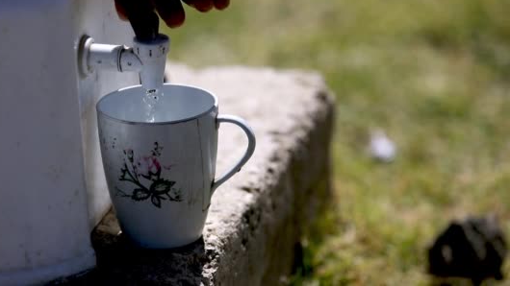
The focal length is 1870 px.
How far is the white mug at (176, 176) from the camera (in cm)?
132.5
